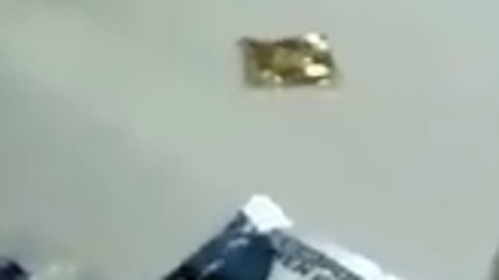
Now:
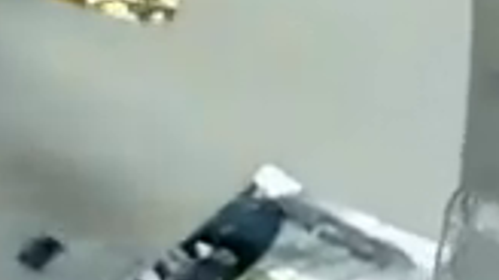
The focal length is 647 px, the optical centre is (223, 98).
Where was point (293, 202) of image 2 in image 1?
[285, 239]
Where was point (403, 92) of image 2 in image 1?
[405, 120]
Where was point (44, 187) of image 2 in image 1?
[9, 203]
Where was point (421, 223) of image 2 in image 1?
[426, 275]
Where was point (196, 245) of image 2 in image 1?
out of view
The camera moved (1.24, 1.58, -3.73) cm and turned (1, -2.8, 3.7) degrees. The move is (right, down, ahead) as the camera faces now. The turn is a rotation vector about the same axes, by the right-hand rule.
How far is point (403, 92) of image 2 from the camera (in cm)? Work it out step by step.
In image 1: (405, 120)
Lens distortion: too large to triangulate
Estimated depth ≈ 42.4 cm
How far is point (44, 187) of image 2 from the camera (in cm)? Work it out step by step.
In image 1: (9, 203)
Lens distortion: too large to triangulate
Estimated depth ≈ 37.1 cm
